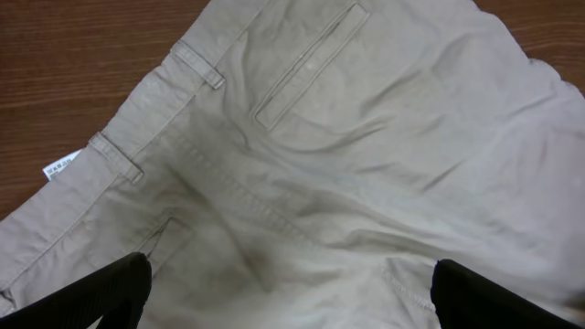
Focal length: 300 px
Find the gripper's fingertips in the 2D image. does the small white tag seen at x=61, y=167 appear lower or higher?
In the 2D image, the small white tag seen at x=61, y=167 appears higher than the gripper's fingertips.
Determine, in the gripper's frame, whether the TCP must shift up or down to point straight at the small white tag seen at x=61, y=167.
It's down.
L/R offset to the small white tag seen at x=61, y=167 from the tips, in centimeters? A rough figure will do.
Best guess: 20 cm left.
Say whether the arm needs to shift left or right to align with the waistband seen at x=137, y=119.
Left, I think.
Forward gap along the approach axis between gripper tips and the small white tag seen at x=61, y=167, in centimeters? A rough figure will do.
Approx. 16 cm.
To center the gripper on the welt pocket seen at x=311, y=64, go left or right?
My answer: right.
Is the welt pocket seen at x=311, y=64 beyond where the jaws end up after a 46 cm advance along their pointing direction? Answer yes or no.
no
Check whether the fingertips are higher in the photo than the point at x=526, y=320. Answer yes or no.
Yes.
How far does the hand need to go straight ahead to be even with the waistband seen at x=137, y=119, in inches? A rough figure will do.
Roughly 7 in ahead of the tips.
